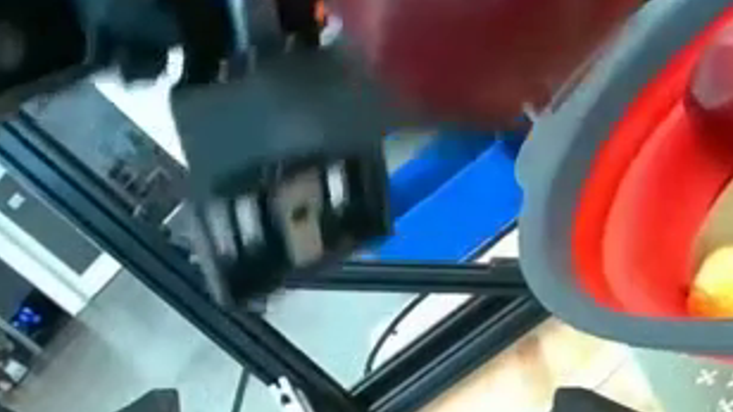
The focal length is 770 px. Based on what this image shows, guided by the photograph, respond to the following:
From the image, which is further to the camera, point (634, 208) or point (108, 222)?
point (108, 222)

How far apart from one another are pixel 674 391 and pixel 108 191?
468mm

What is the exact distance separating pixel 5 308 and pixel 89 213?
17.821 feet

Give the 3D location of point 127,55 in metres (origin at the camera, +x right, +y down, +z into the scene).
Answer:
(-0.054, -0.034, 0.173)

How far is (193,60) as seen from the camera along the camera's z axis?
17.7cm

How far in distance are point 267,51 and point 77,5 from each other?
0.140ft

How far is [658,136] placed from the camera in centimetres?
28.8

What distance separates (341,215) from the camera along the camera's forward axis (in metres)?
0.203

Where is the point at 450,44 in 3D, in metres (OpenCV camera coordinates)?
(0.012, -0.023, 0.115)

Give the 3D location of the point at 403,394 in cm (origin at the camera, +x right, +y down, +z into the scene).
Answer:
(3.2, 16.9, 68.3)

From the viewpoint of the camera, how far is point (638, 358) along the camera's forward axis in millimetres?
297

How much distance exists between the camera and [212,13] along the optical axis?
17.4 centimetres

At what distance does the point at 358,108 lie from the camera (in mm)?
155

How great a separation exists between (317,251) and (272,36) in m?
0.058

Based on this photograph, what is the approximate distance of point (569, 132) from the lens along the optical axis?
282mm

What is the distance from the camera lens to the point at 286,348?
66.2 cm

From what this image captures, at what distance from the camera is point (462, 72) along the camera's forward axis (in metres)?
0.117

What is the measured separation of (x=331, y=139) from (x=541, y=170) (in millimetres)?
132

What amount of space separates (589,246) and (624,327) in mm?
70
